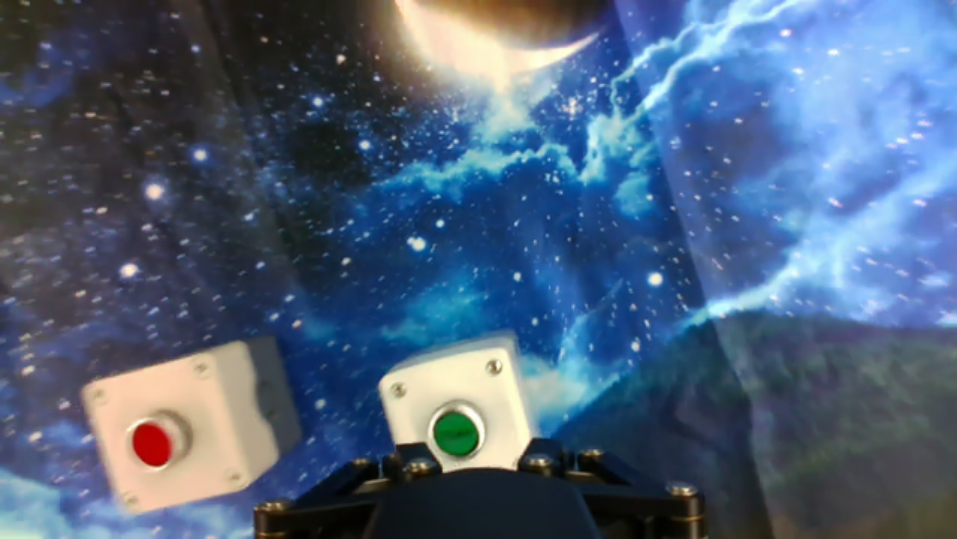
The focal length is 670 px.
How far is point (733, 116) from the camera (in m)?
0.393
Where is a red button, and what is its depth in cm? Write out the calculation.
Pixel: (151, 439)
Edges: (152, 422), (152, 466)
Size in the image = 466 - 422 = 44 px
Actual size ≈ 2.2 cm
Depth = focal length * actual size / size in the image = 670 * 2.2 / 44 = 33.5 cm
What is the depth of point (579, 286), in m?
0.409
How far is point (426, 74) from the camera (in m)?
0.407
